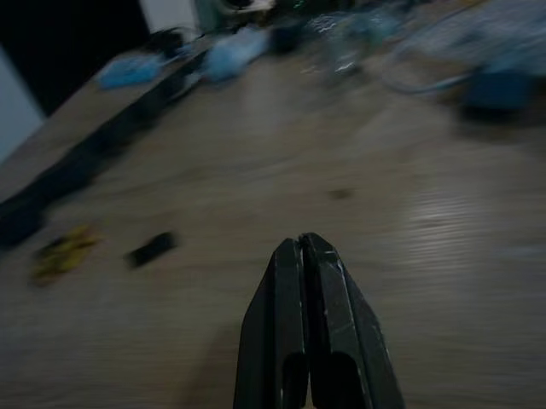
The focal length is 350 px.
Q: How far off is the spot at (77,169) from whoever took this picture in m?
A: Roughly 0.300 m from the viewpoint.
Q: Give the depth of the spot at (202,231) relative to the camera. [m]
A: Roughly 0.218 m.
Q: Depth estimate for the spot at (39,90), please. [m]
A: About 0.877 m from the camera.
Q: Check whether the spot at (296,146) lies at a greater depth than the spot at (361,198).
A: yep
